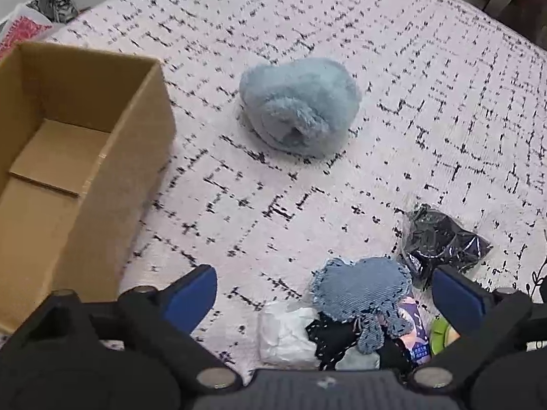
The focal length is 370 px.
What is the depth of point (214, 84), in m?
0.35
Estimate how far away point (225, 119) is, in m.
0.33
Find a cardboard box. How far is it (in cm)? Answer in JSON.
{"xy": [48, 167], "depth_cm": 26.0}
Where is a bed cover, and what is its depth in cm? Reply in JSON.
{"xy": [471, 124], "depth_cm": 39.3}
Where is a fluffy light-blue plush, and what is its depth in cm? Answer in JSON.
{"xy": [303, 106], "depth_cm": 27.4}
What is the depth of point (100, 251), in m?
0.19
